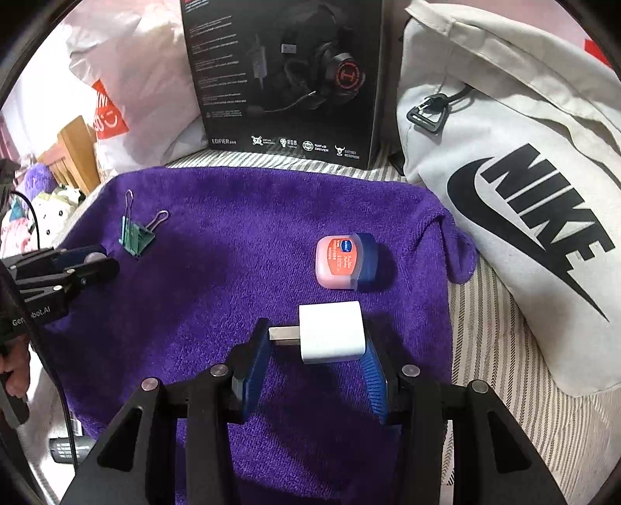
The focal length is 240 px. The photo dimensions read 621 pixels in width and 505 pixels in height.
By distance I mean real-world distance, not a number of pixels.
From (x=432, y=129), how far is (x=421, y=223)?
0.269 ft

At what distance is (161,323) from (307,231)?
0.119 metres

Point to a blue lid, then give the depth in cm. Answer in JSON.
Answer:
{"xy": [367, 262], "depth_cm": 12.9}

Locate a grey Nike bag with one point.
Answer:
(516, 186)

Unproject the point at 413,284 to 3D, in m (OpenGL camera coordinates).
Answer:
(0.053, -0.011, -0.122)

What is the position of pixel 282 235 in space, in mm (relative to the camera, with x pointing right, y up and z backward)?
(-23, 20, -167)

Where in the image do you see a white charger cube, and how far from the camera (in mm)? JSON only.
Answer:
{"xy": [332, 332], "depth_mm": 100}

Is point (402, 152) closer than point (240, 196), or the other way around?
point (240, 196)

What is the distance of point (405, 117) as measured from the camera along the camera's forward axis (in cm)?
16.7

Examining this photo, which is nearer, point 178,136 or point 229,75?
point 229,75

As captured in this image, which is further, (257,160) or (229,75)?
(257,160)

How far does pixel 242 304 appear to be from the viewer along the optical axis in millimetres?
137

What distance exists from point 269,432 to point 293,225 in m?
0.134

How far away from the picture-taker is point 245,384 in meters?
0.070

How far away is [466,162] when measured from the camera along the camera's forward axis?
127mm

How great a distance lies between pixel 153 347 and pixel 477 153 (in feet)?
0.797

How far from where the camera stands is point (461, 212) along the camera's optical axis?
146 mm

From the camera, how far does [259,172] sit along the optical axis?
0.543 feet

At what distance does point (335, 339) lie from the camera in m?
0.098

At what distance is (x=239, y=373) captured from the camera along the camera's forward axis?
0.074m
